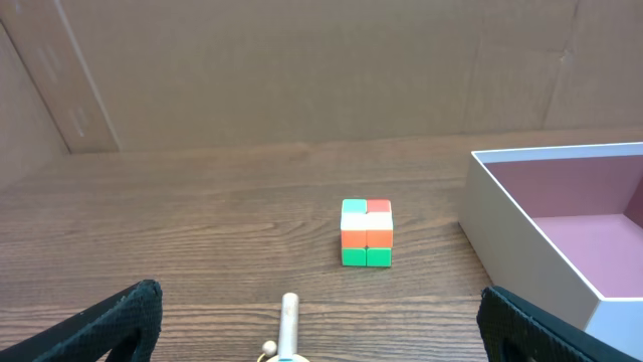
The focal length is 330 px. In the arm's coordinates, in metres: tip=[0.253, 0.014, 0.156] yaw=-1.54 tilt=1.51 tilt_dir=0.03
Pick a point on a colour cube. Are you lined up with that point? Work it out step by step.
Colour cube: pixel (367, 214)
Spot straight below the gripper: below the image
Gap right in the image ≈ 0.037 m
Gap up in the image ≈ 0.198 m
Image right, in the arm's axes = (cos(yaw), sin(yaw)) = (cos(-1.54), sin(-1.54)) = (0.031, -1.000)
Image up, in the arm's axes = (-sin(yaw), cos(yaw)) = (1.000, 0.031)
Move = gap right * image right + gap up * image up = 0.037 * (0.031, -1.000) + 0.198 * (1.000, 0.031) = (0.199, -0.031) m
New position = tip + move = (0.253, 0.014) + (0.199, -0.031) = (0.452, -0.017) m
Length of the move = sqrt(0.199^2 + (-0.031)^2) = 0.201 m
Lined up (within 0.02 m)? 0.201 >= 0.02, so no
